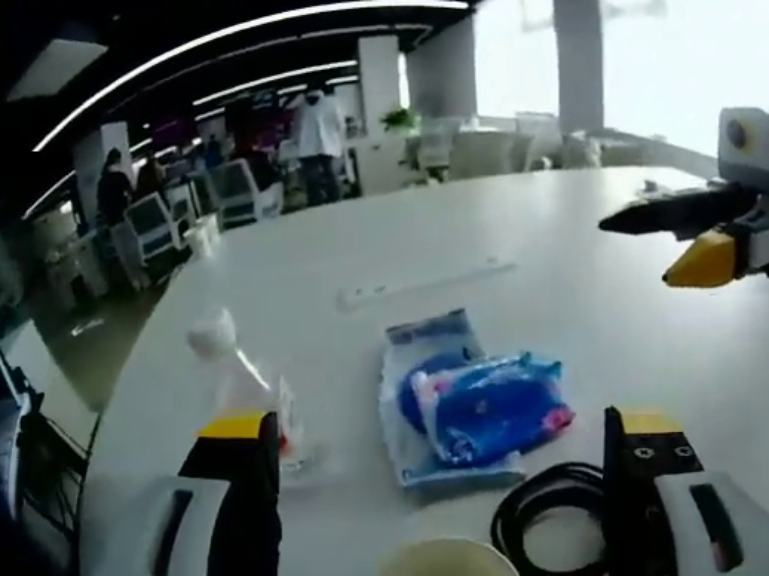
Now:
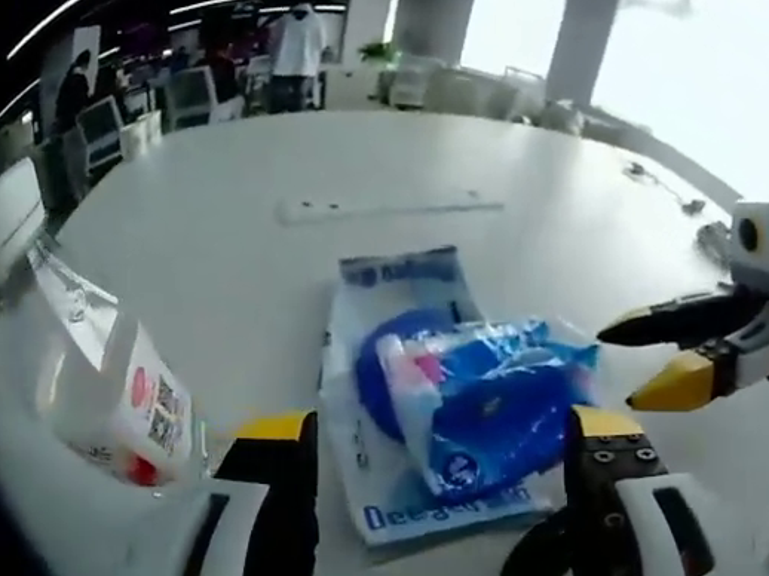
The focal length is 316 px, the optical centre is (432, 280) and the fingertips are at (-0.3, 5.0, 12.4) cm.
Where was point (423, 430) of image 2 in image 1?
[435, 423]
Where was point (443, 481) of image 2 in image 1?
[449, 454]
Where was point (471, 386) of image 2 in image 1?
[460, 393]
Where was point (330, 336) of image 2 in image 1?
[383, 377]
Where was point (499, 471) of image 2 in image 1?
[488, 448]
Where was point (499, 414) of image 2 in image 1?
[487, 412]
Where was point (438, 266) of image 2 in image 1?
[454, 324]
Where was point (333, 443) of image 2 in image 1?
[386, 440]
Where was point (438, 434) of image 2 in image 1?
[446, 425]
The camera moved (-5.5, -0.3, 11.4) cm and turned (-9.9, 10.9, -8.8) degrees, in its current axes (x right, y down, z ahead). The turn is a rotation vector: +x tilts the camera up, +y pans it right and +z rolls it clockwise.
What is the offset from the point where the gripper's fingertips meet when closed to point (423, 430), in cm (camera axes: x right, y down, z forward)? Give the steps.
Same point in image 1: (435, 423)
Lens distortion: small
With the camera's turn undone = (435, 423) rotated by (9.9, -10.9, 8.8) degrees = (359, 358)
Shift in y = 358 - 430 = -72 px
Pixels from centre = 358 - 280 = 78 px
Depth = (focal length × move down - pixels from centre × move ahead) / shift = (316 × (-0.3) - 78 × 11.4) / (-72) = (-94.8 - 889.2) / (-72) = -984 / (-72) = 13.7 cm
Right of the camera ≈ -0.4 cm
Down from the camera ≈ 7.1 cm
From the fingertips = (right, down, depth) - fingertips = (-0.4, 7.1, 13.7) - (-0.3, 5.0, 12.4) = (-0.1, 2.1, 1.3) cm
Is that point where the fingertips would close? no
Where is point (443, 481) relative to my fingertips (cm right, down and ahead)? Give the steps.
Same point in image 1: (449, 454)
Lens distortion: noticeable, but triangulation still works here
With the camera's turn undone = (449, 454) rotated by (9.9, -10.9, 8.8) degrees = (368, 387)
Shift in y = 387 - 481 = -94 px
Pixels from centre = 387 - 280 = 107 px
Depth = (focal length × move down - pixels from centre × move ahead) / shift = (316 × (-0.3) - 107 × 11.4) / (-94) = (-94.8 - 1219.8) / (-94) = -1314.6 / (-94) = 14.0 cm
Right of the camera ≈ 0.6 cm
Down from the camera ≈ 10.5 cm
From the fingertips = (right, down, depth) - fingertips = (0.6, 10.5, 14.0) - (-0.3, 5.0, 12.4) = (0.9, 5.5, 1.6) cm
Is that point where the fingertips would close? no
